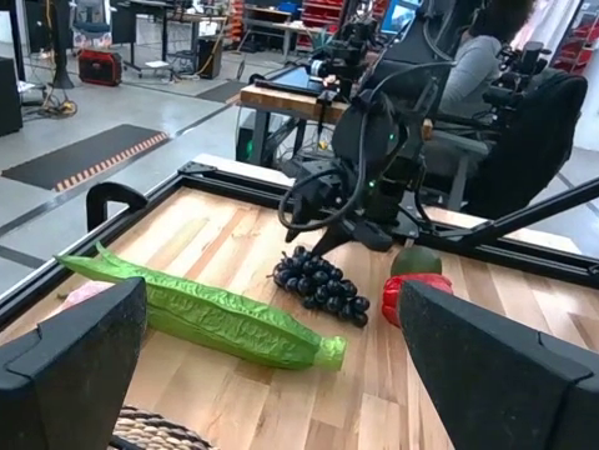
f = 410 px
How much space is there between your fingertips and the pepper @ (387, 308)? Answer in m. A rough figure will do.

0.42 meters.

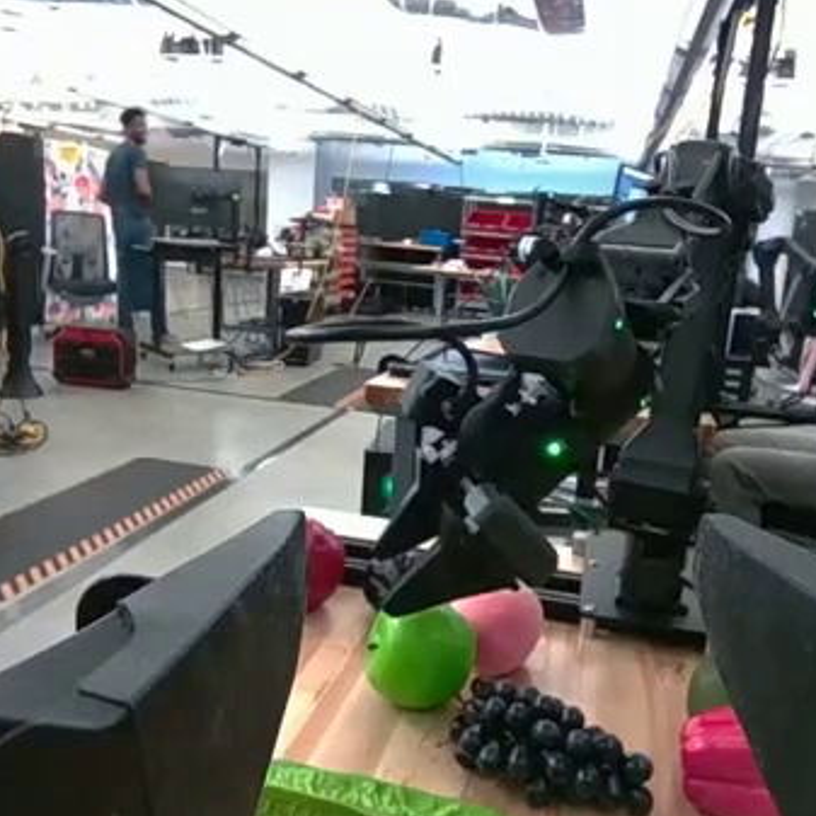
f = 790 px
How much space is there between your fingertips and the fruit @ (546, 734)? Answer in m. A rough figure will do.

0.41 meters.

